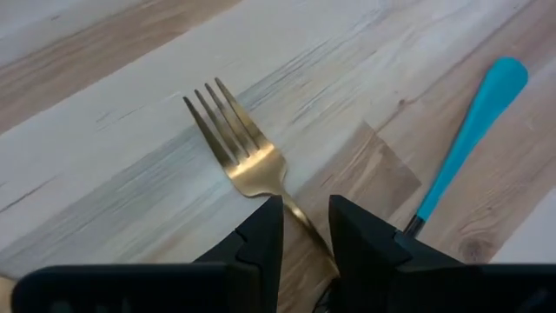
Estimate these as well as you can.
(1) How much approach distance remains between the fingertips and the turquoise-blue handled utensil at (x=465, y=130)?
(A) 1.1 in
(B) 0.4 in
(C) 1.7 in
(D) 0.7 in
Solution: C
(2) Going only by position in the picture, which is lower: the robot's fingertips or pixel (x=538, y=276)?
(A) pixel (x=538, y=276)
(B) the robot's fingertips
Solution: A
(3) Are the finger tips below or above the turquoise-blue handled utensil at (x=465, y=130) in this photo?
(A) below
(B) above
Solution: A
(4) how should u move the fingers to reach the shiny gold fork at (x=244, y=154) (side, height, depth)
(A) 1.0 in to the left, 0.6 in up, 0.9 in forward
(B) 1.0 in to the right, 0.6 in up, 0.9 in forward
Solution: A
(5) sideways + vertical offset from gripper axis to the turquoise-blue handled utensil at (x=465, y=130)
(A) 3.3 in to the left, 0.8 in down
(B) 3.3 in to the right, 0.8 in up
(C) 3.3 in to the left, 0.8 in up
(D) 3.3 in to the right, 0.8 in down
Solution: B
